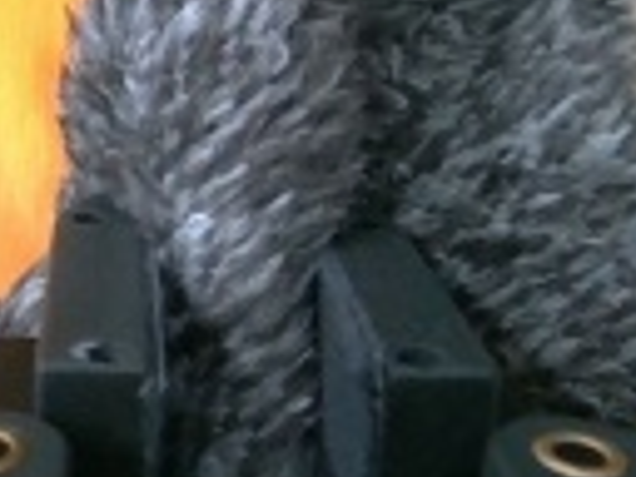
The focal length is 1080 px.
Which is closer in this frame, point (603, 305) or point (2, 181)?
point (603, 305)

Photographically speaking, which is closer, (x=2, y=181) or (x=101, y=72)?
(x=101, y=72)

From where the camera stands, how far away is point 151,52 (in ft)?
0.280

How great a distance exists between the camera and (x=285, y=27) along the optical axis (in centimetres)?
8.5

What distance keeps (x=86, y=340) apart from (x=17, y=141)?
6.7cm

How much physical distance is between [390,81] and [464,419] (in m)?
0.033

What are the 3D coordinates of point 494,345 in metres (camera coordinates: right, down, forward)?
(0.015, 0.009, 0.101)

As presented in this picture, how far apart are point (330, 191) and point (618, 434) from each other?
0.029m

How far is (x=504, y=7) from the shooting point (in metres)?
0.098

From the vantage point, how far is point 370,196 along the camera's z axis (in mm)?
99

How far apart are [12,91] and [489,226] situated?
0.069 metres

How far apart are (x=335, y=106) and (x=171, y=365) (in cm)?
2.5

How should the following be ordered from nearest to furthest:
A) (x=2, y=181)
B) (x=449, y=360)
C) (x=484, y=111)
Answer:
(x=449, y=360)
(x=484, y=111)
(x=2, y=181)

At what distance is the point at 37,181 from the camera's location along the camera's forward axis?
0.132 m

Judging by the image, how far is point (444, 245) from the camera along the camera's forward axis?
0.100 metres

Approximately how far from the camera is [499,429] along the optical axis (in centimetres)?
7.7

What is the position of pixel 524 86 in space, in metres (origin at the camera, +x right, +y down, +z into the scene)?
(0.018, -0.013, 0.099)

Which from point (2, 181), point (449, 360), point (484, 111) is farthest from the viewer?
point (2, 181)

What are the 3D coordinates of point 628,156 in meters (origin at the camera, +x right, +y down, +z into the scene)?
(0.026, -0.007, 0.100)

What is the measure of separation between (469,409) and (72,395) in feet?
0.088

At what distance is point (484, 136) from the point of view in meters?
0.100

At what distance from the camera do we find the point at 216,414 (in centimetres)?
8.9

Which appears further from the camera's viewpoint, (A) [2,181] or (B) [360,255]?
(A) [2,181]
